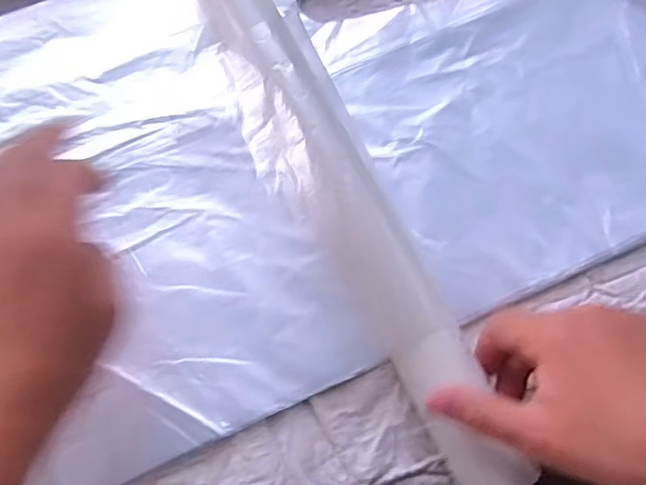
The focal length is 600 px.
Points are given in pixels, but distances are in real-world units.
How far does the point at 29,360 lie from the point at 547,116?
33.9cm

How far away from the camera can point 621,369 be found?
0.277m

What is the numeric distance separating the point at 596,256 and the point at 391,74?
16.8 cm

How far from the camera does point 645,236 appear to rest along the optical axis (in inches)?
15.08

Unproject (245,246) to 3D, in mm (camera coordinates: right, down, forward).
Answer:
(-48, 2, 359)

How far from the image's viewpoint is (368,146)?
37.6 centimetres

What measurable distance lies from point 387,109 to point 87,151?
0.193 metres

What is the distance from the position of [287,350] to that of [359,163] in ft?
0.372

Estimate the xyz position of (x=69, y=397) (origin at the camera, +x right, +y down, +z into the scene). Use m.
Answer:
(-0.102, 0.062, 0.235)

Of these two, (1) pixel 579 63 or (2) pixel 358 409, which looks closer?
(2) pixel 358 409

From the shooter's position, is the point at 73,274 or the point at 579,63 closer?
the point at 73,274

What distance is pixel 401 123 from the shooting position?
38.6cm

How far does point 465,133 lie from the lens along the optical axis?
1.276 feet

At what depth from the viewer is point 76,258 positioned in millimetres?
240

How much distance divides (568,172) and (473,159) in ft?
0.197

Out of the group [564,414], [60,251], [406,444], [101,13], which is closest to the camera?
[60,251]

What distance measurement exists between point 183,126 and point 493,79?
0.207 m

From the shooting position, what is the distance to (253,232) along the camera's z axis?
0.360 meters

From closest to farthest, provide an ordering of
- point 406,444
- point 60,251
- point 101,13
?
point 60,251 → point 406,444 → point 101,13

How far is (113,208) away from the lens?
352mm

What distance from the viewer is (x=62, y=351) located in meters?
0.230

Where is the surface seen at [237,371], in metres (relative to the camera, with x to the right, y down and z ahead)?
(-0.049, 0.071, 0.336)

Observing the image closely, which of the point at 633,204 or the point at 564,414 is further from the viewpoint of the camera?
the point at 633,204
